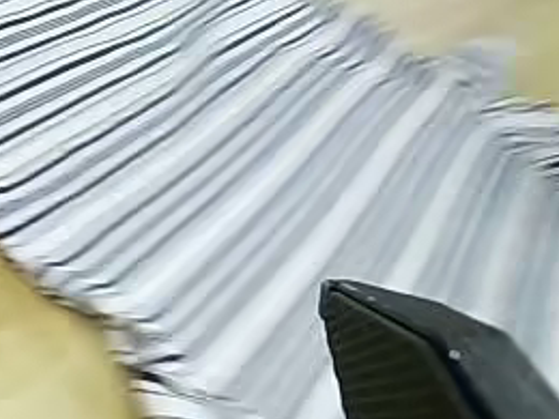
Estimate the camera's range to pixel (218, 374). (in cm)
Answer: 20.6 cm.
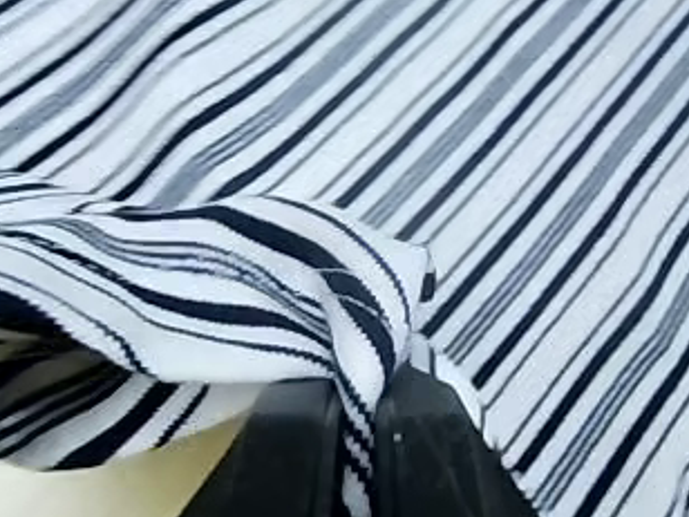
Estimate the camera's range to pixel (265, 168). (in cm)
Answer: 17.5 cm.
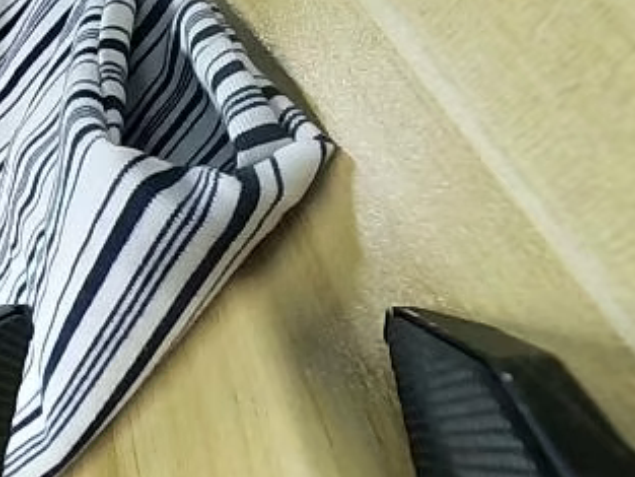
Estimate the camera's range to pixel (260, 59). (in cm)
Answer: 15.2 cm.
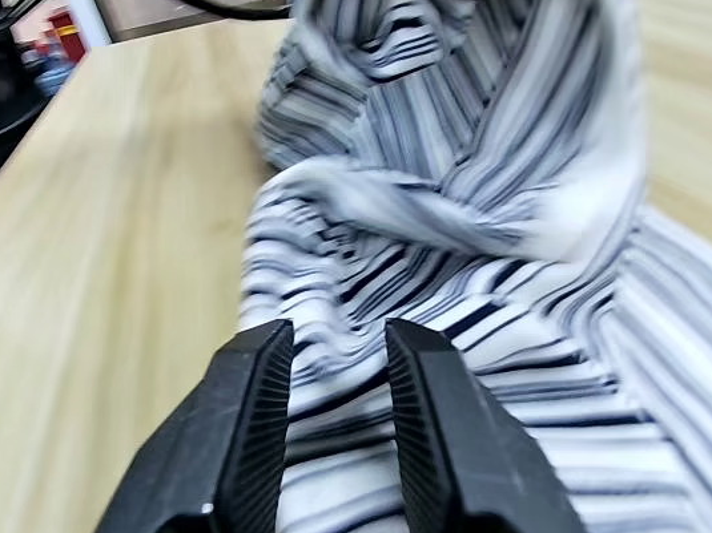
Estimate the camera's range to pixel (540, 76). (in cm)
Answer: 16.5 cm.
